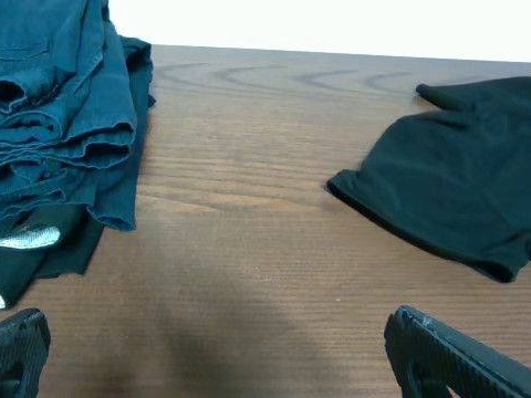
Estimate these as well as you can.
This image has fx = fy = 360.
**Question:** Distance from the end of the fingers to the black fabric @ (458, 182), please.
**Answer:** 328 millimetres

